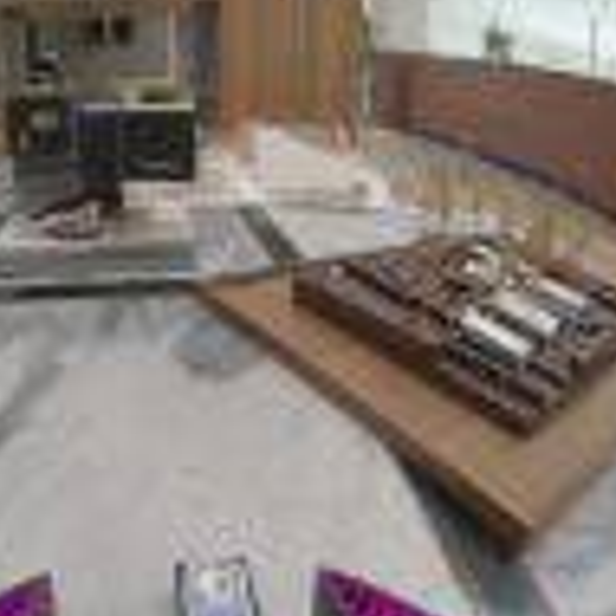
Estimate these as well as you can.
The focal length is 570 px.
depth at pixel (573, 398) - 0.502 metres
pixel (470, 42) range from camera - 7.056 metres
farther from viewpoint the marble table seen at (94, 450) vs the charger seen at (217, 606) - the marble table
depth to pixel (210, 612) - 0.237 metres
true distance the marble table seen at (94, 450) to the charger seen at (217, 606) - 0.170 metres
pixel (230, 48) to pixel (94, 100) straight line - 1.988 metres
